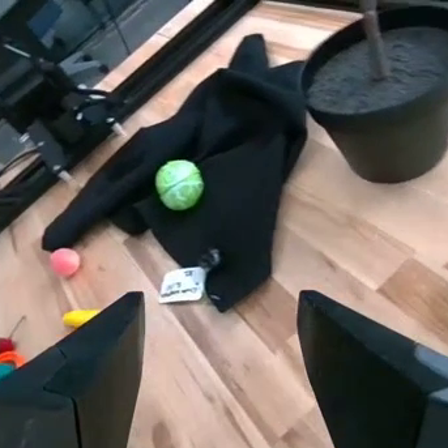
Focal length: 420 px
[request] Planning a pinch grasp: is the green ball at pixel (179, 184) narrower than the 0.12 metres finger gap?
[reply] Yep.
